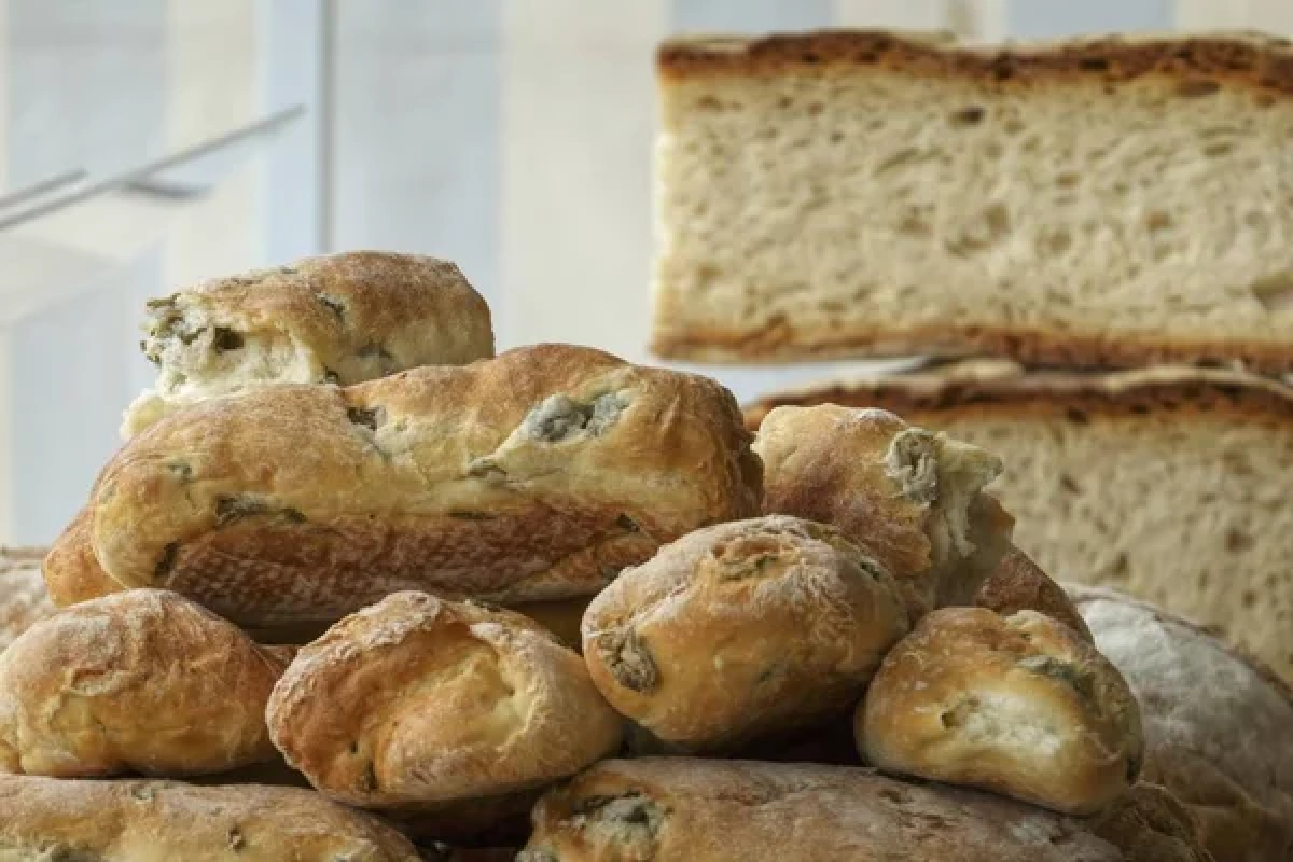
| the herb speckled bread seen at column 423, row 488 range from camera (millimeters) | 858 |
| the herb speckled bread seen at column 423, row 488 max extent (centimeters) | 19 |
